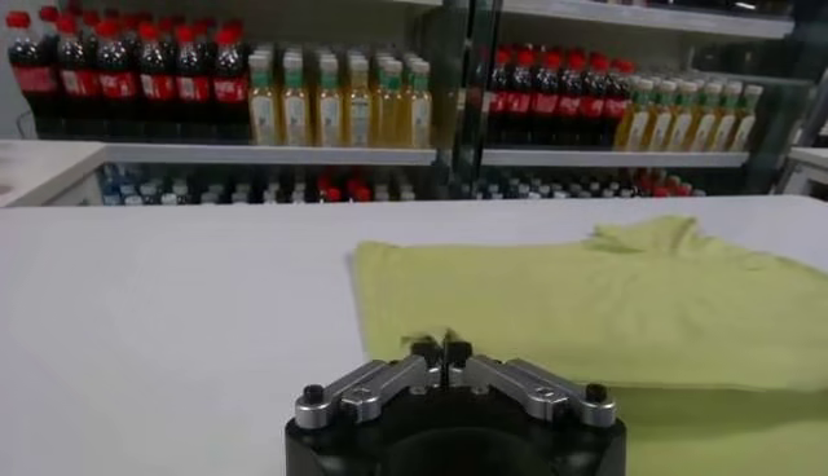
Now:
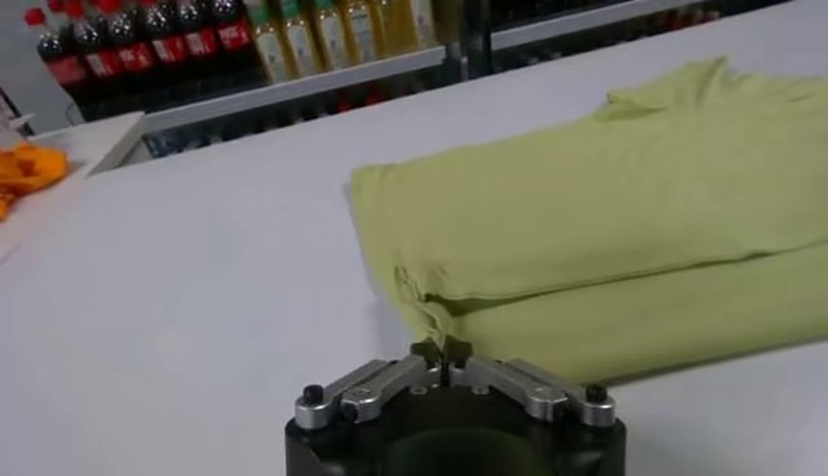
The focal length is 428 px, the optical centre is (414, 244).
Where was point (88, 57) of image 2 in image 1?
[64, 73]
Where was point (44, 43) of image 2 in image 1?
[19, 47]
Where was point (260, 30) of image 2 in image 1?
[258, 92]
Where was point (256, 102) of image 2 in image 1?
[234, 159]
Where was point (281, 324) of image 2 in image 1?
out of view
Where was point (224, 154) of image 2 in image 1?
[182, 220]
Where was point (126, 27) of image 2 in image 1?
[116, 55]
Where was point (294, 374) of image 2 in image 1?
out of view
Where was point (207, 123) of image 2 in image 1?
[176, 166]
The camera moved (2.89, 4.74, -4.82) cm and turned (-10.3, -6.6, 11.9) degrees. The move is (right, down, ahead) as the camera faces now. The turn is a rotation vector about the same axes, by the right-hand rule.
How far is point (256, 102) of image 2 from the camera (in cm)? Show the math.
Same point in image 1: (234, 159)
Lens distortion: small
Corrected for the turn = (234, 159) rotated by (10.3, 6.6, -11.9) degrees = (261, 116)
Shift in y = 116 - 102 = 14 px
Pixels from centre = 116 - 244 = -128 px
Depth = (focal length * move down - pixels from centre * move ahead) / shift = (428 * 4.74 - (-128) * (-4.82)) / 14 = (2028.72 - 616.96) / 14 = 1411.76 / 14 = 100.8 cm
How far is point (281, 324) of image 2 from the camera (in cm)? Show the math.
Same point in image 1: out of view, so can't triangulate
Estimated depth ≈ 28.4 cm
